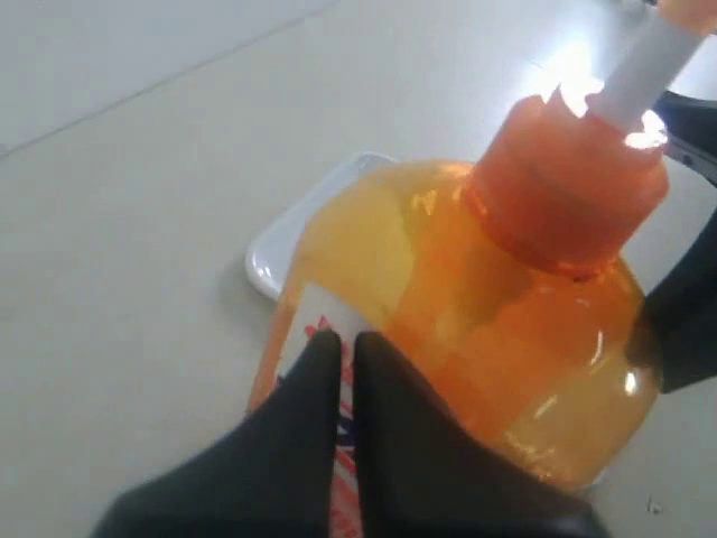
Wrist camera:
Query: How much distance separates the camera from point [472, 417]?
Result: 0.115 meters.
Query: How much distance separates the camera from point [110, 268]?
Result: 0.343 meters.
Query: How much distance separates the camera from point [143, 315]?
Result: 0.328 meters.
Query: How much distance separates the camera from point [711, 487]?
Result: 0.348 meters.
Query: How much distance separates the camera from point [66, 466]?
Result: 0.262 meters.
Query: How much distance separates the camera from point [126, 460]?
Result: 0.271 meters.
